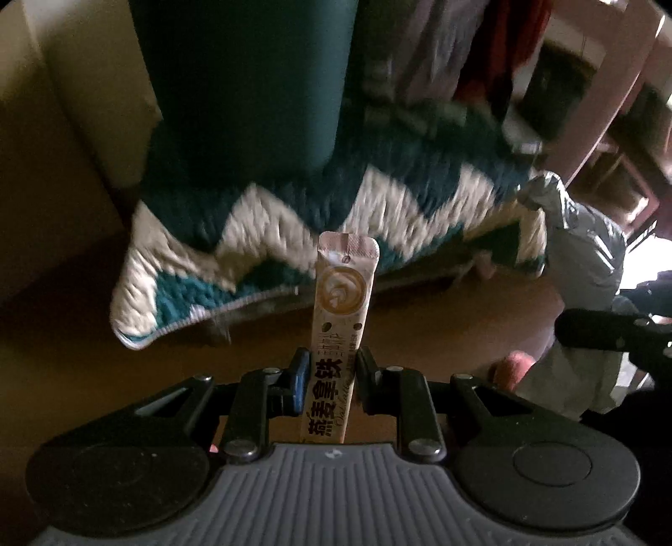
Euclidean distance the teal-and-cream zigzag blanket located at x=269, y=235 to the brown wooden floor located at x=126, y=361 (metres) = 0.531
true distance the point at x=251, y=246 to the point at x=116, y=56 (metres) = 0.585
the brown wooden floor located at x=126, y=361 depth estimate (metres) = 0.600
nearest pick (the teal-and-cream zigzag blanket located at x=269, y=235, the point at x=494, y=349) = teal-and-cream zigzag blanket located at x=269, y=235
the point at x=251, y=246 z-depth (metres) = 0.354
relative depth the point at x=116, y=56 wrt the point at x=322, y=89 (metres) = 0.164
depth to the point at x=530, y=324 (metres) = 0.725
